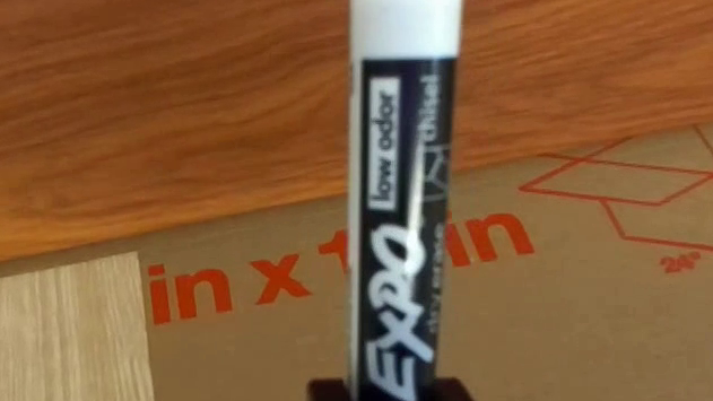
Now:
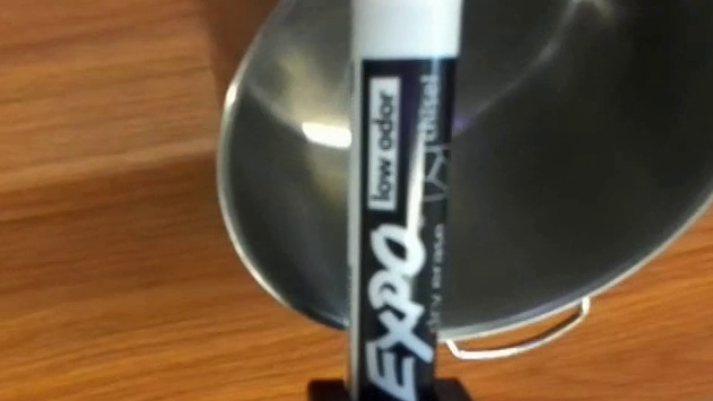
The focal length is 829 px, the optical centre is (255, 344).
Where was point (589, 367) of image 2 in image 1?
[520, 94]
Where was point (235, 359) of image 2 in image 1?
[165, 78]
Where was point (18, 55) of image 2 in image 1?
out of view
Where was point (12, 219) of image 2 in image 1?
out of view
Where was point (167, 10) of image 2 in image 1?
out of view
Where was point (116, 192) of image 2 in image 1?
out of view
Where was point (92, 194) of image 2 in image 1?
out of view
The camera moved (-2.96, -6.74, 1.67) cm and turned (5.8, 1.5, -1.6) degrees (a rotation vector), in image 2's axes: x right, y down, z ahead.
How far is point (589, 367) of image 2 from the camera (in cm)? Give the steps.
Same point in image 1: (520, 94)
Lens distortion: small
With the camera's turn undone = (520, 94) rotated by (-5.8, -1.5, 1.6) degrees = (496, 192)
Parallax in y = 192 − 367 = -175 px
Pixels from centre = 192 − 344 = -152 px
Depth = (focal length × move down − pixels from centre × move ahead) ÷ parallax = (829 × (-6.74) − (-152) × 1.67) ÷ (-175) = (-5587.46 − (-253.84)) ÷ (-175) = -5333.62 ÷ (-175) = 30.5 cm
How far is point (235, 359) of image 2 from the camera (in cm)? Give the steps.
Same point in image 1: (165, 78)
Lens distortion: small
With the camera's turn undone = (165, 78) rotated by (-5.8, -1.5, 1.6) degrees = (152, 165)
Parallax in y = 165 − 359 = -194 px
Pixels from centre = 165 − 344 = -179 px
Depth = (focal length × move down − pixels from centre × move ahead) ÷ parallax = (829 × (-6.74) − (-179) × 1.67) ÷ (-194) = (-5587.46 − (-298.93)) ÷ (-194) = -5288.53 ÷ (-194) = 27.3 cm
